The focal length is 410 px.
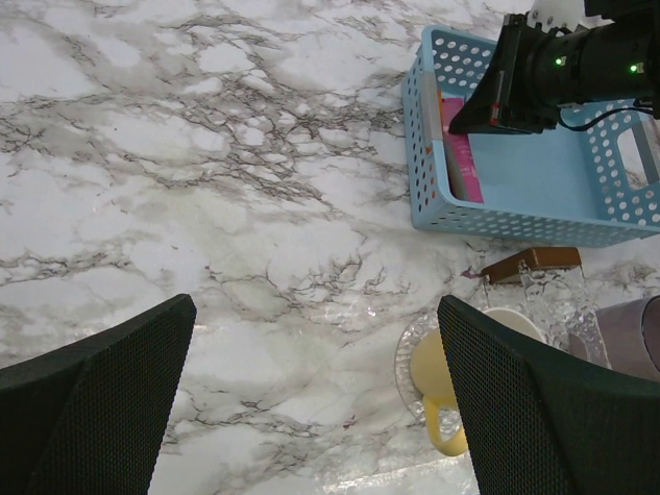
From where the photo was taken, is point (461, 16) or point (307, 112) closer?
point (307, 112)

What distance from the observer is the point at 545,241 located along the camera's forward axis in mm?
476

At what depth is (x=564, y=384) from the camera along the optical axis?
0.07 meters

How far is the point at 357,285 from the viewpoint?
0.40 metres

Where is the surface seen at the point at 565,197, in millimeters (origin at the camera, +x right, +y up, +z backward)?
(301, 64, -516)

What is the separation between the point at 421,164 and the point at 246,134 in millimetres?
181

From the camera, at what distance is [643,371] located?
36.5cm

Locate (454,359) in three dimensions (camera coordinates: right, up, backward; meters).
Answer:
(0.041, -0.037, -0.133)

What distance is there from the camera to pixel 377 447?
354mm

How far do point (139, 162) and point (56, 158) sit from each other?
66 millimetres

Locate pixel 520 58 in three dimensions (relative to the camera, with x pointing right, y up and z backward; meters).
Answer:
(0.168, 0.166, -0.357)

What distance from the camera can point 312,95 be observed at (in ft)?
1.50

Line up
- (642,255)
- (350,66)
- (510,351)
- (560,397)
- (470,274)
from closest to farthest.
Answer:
(560,397) → (510,351) → (470,274) → (350,66) → (642,255)

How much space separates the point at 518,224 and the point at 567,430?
0.38m

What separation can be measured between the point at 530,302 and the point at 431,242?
0.12 m

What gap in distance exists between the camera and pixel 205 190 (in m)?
0.39

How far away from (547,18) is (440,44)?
11.3 cm

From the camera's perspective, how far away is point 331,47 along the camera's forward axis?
1.608 feet

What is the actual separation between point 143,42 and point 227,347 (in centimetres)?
32.2

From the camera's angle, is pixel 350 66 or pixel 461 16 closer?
pixel 350 66

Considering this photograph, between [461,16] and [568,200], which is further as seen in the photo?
[461,16]

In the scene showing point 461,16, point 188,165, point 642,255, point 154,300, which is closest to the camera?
point 154,300

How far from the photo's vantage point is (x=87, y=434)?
0.09 meters
